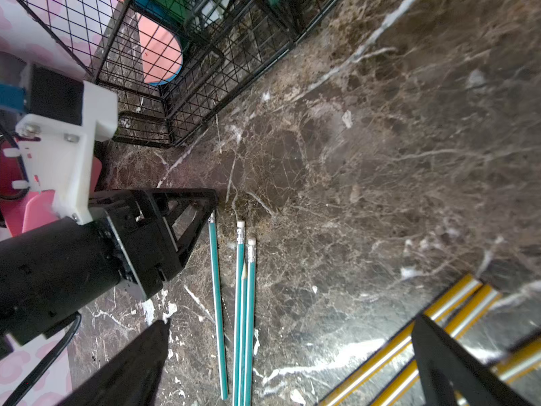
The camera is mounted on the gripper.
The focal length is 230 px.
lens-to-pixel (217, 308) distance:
10 inches
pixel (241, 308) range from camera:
9 inches
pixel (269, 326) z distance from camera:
8 inches
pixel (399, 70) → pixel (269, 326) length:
8 inches
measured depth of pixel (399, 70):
5 inches
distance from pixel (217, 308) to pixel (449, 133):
9 inches
